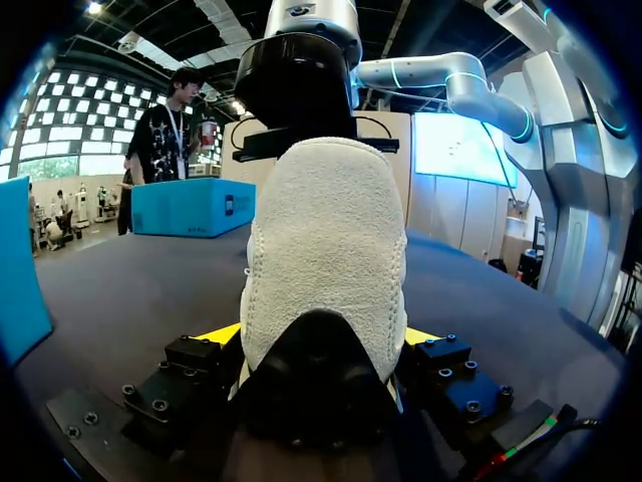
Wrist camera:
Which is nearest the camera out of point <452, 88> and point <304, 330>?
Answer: point <304, 330>
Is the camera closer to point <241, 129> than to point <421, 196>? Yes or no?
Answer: No.
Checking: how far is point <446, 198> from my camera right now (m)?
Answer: 2.072
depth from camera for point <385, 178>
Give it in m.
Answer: 0.090
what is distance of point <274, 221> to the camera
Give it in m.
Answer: 0.087
